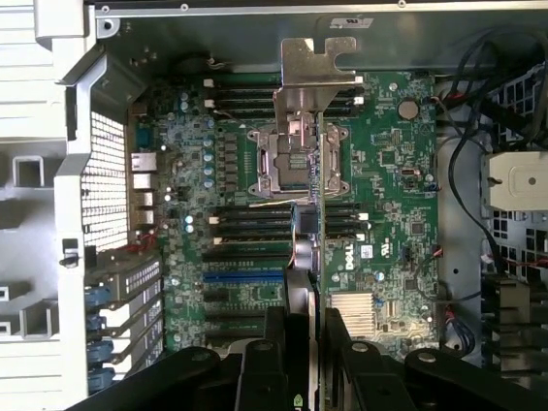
Query: Can you tell me which is farther away, the spot at (429,120) or the spot at (175,19)?
Result: the spot at (429,120)
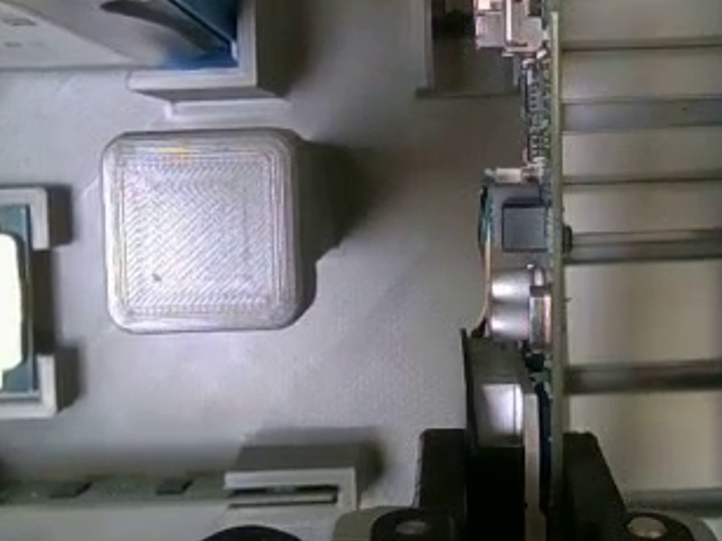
Query: Can you tell me which is farther away, the spot at (378,118) or the spot at (552,155)?
Result: the spot at (378,118)
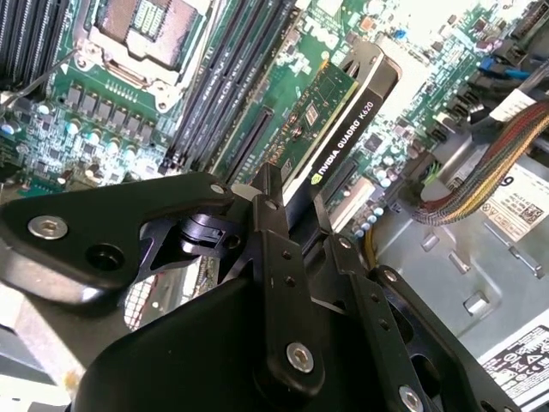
Query: Can you tell me which is farther away, the spot at (99,347) or the gpu at (340,116)?
Result: the gpu at (340,116)
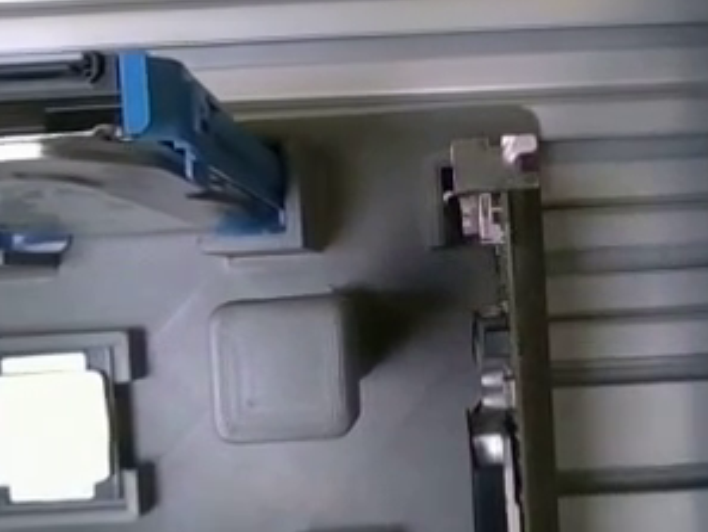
Query: Can you tell me which is farther away, the spot at (339,359) or the gpu at (511,430)?
Result: the gpu at (511,430)
